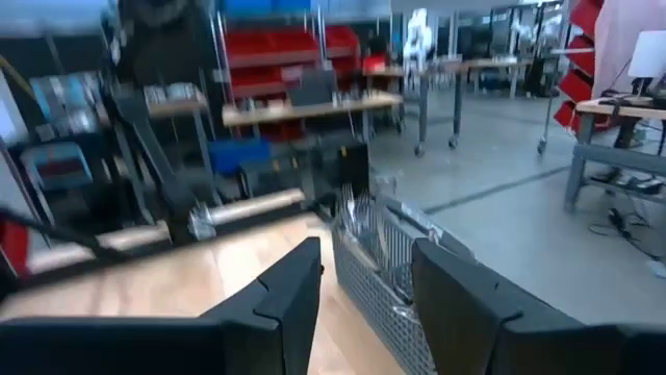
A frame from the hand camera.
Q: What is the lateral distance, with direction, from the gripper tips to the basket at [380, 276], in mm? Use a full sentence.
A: To line the gripper up with the basket at [380, 276], it needs to move 56 millimeters right.
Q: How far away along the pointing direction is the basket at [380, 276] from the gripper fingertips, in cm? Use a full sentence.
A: The remaining forward travel before the fingers are even with the basket at [380, 276] is 33.5 centimeters.
